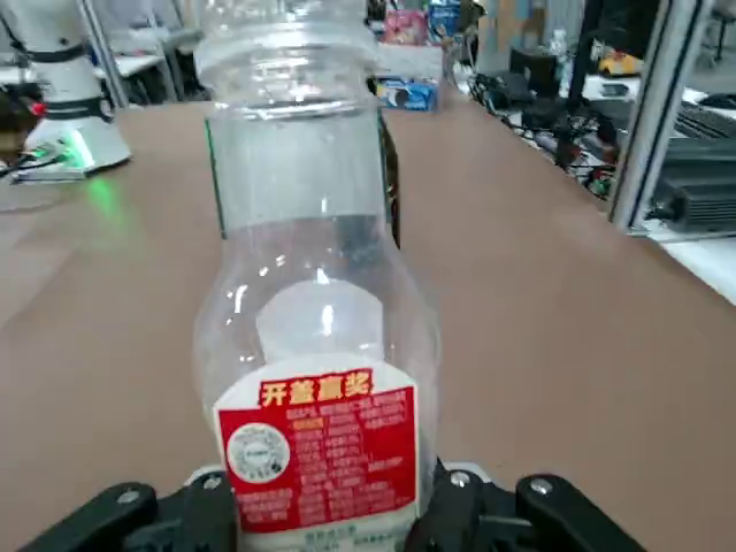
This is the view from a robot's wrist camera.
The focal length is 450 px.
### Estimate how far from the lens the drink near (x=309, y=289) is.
approx. 0.104 meters

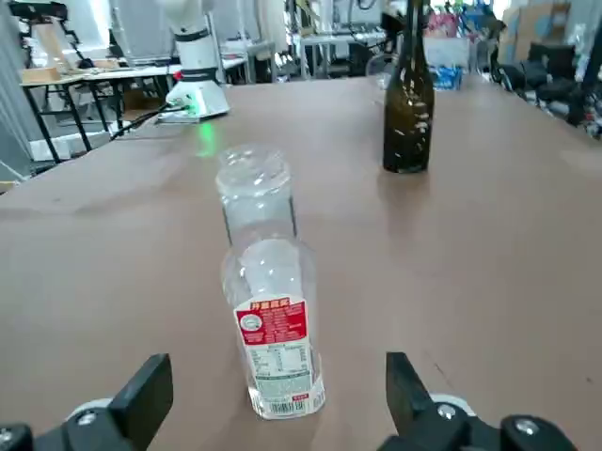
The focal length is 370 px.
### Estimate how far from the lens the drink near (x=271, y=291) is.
approx. 0.216 meters

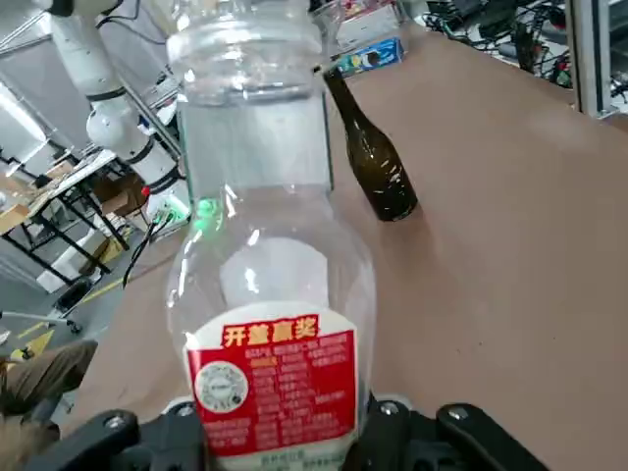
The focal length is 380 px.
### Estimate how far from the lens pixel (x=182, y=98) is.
approx. 0.103 meters

